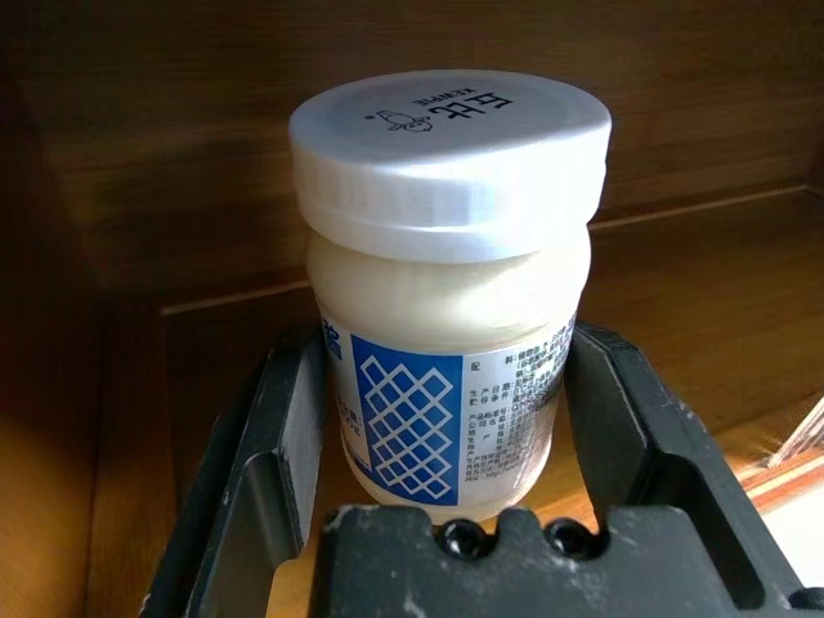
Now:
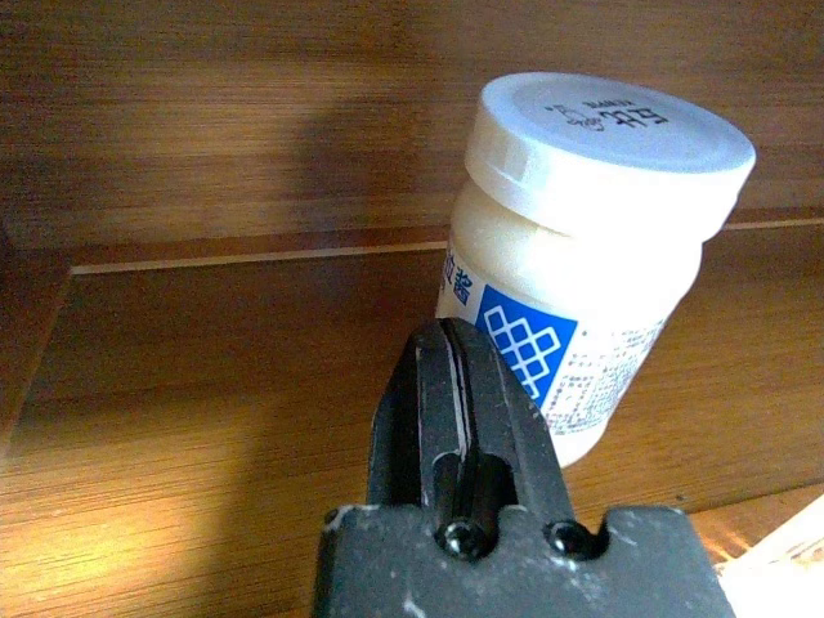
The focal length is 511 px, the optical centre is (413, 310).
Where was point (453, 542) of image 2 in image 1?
on the gripper
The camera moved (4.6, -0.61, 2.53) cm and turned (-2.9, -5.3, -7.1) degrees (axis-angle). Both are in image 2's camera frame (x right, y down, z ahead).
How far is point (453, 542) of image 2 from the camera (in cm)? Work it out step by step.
Match in image 1: it moves with the camera, so can't triangulate
Estimated depth ≈ 5.8 cm
